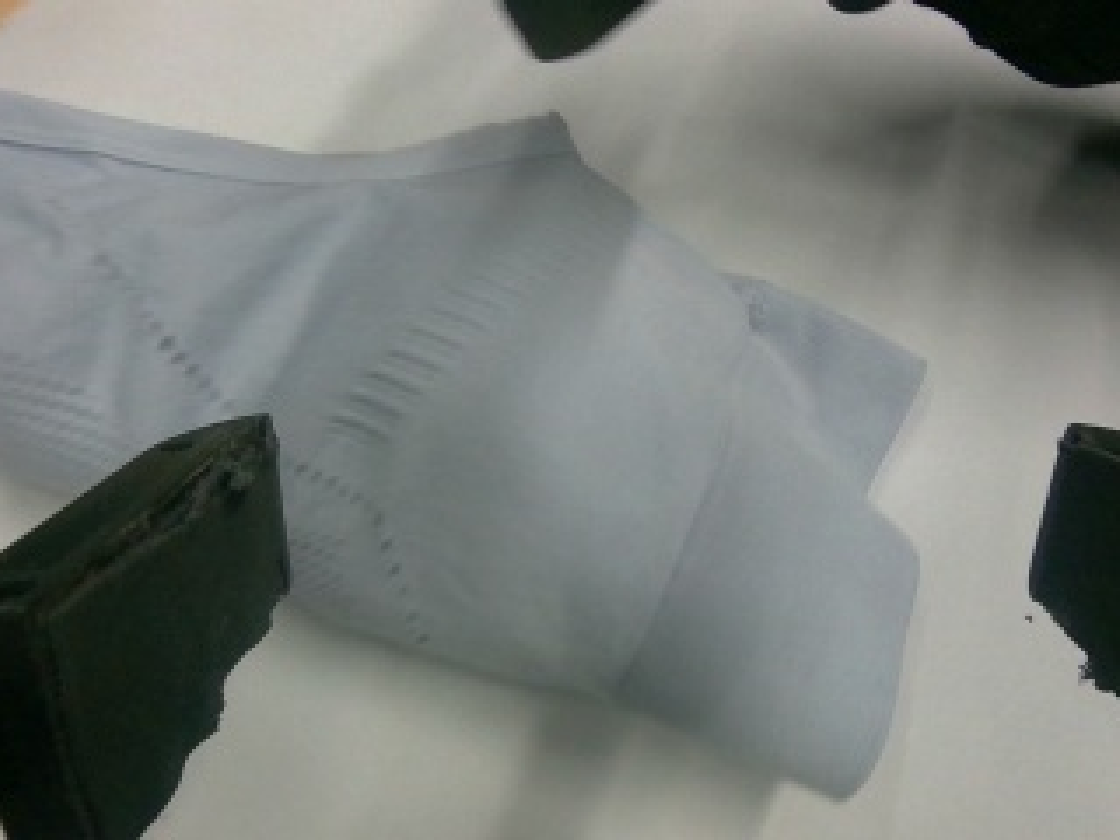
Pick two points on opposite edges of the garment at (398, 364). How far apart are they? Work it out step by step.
Real size ≈ 14.1 cm
Edge pixels: (314, 607), (479, 131)
Size in the image = √((479 - 314)² + (607 - 131)²) = 504 px
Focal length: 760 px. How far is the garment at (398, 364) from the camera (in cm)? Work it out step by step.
Distance from the camera = focal length × real size / size in the image = 760 × 14.1 / 504 = 21.3 cm
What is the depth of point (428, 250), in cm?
20.1
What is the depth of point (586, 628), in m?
0.179
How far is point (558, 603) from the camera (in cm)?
17.9
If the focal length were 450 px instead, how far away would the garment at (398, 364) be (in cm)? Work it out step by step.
Distance from the camera = focal length × real size / size in the image = 450 × 14.1 / 504 = 12.6 cm
